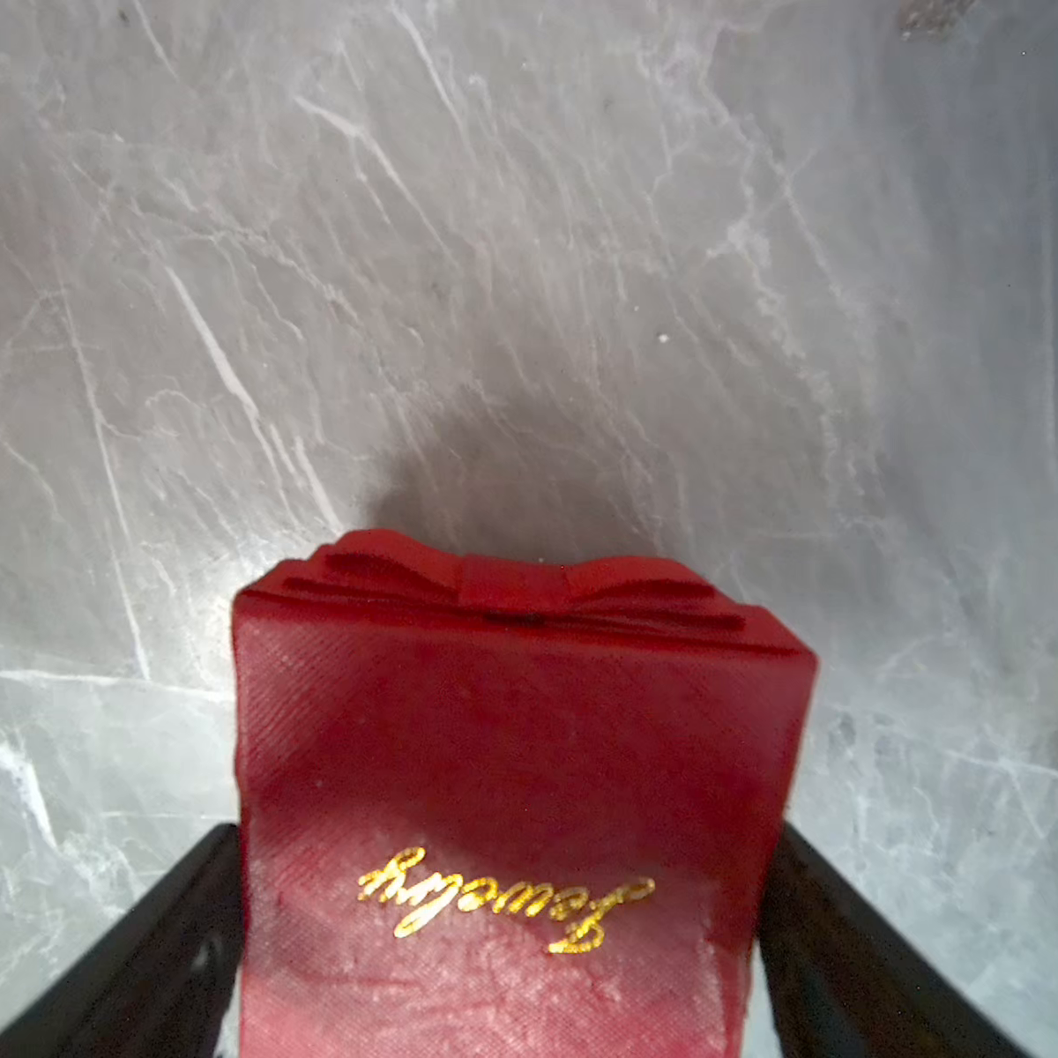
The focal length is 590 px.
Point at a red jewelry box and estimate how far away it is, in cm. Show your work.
Position in the image: (516, 725)
Edge pixels: (239, 793), (789, 793)
Apparent size = 789 - 239 = 550 px
Actual size ~ 7.9 cm
Distance from the camera = focal length * actual size / apparent size = 590 * 7.9 / 550 = 8.5 cm
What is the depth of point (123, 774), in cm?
14.7
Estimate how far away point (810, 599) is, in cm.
13.6
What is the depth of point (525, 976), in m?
0.09
